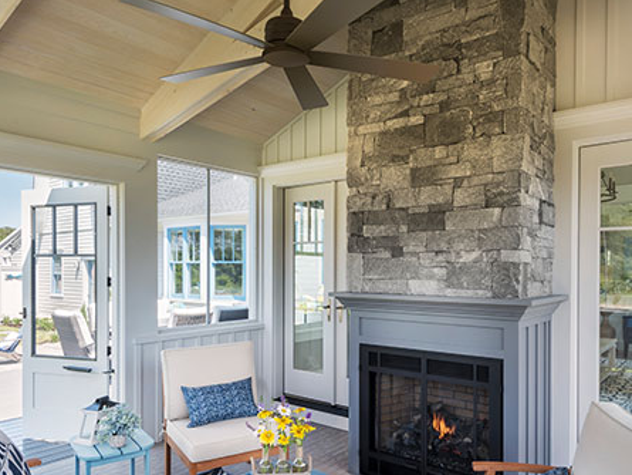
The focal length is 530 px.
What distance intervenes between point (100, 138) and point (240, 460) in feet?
8.37

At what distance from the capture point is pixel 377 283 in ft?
11.8

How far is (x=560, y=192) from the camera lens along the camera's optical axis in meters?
3.43

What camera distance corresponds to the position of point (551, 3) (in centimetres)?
337

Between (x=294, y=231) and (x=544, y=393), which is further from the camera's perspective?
(x=294, y=231)

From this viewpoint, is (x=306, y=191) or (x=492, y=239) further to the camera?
(x=306, y=191)

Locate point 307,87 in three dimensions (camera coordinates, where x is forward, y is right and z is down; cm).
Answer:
(259, -3, -73)

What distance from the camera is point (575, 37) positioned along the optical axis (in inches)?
133

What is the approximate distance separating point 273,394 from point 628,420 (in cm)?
370

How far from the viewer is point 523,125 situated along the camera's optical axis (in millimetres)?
2975

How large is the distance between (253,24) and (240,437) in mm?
2594

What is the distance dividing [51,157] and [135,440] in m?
2.03

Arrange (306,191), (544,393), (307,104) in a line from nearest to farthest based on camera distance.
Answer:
1. (307,104)
2. (544,393)
3. (306,191)

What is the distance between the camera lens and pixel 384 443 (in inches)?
140

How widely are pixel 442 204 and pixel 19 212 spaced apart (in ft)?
15.3

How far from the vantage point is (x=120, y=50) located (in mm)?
3719

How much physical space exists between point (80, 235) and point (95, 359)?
0.99 meters

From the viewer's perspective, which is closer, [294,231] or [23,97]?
[23,97]

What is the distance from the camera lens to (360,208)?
3733 millimetres

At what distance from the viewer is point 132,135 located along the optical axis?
434cm

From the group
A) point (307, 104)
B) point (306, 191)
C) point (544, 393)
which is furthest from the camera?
point (306, 191)

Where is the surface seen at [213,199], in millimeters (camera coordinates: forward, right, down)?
(5049, -938, -352)

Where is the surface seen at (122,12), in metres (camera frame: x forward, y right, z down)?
(3.43, -1.19, -1.40)
